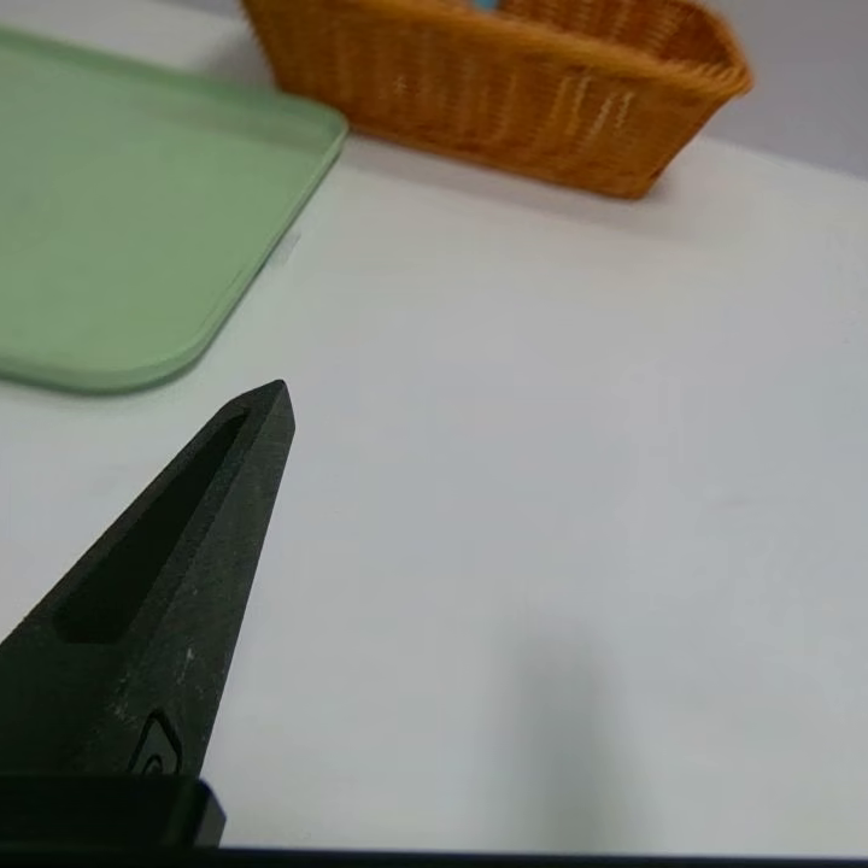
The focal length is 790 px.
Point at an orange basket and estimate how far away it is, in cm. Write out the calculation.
Pixel: (564, 92)
Endpoints: (315, 98), (727, 98)
Size in pixels = 727 − 315 = 412 px
Real size ≈ 22.8 cm
Distance = focal length × real size / size in pixels = 790 × 22.8 / 412 = 43.7 cm
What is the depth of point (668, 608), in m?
0.239
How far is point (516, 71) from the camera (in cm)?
40.8
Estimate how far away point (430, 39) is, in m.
0.395
